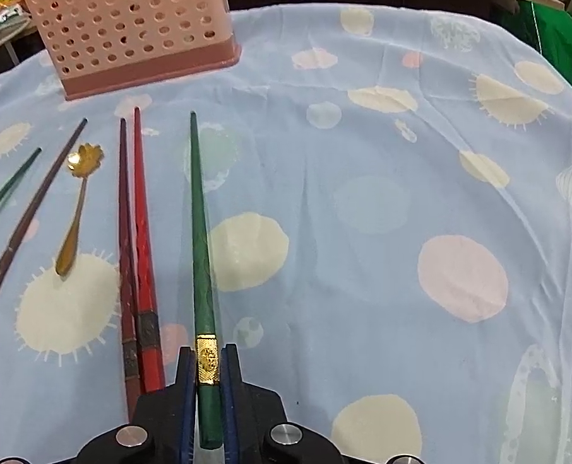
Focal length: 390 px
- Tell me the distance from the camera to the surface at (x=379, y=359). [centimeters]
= 14.5
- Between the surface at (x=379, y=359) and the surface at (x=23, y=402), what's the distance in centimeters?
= 15.8
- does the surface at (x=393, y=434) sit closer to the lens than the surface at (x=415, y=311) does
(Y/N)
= Y
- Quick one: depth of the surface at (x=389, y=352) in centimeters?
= 14.6
